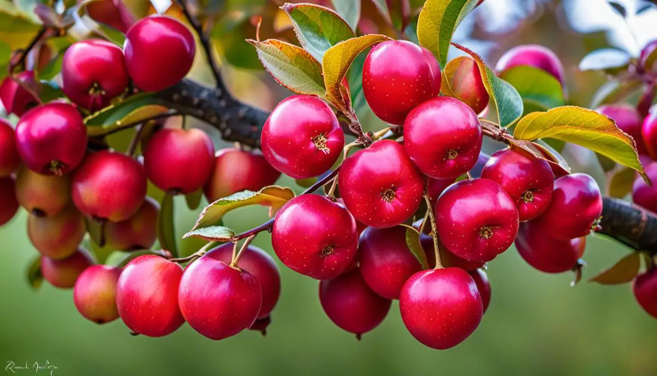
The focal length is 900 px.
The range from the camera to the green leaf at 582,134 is 33.9 cm.
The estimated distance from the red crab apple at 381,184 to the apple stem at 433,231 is 3.5 cm.
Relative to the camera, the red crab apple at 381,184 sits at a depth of 31.2 cm.
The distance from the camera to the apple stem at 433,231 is 33.5 cm.
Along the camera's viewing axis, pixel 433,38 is 34.4 cm out.
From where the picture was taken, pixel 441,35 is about 34.2 cm away.
